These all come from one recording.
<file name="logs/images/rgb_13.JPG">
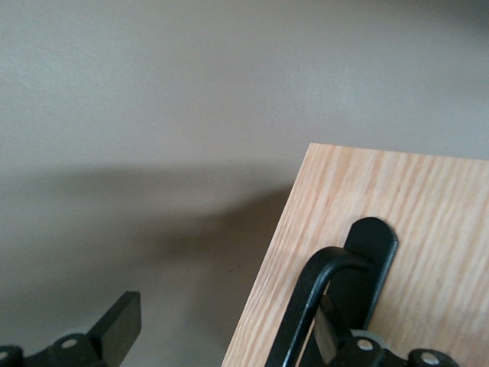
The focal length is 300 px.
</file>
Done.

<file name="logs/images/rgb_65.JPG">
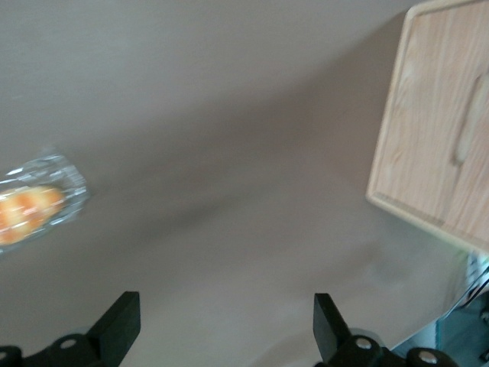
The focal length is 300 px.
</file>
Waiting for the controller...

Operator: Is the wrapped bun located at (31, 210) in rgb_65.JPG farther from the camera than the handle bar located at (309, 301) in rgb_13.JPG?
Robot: yes
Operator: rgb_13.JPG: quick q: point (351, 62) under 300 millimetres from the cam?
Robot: no
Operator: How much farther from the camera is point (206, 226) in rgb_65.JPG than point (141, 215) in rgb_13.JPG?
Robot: 137 millimetres
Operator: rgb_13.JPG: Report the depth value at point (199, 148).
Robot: around 358 millimetres
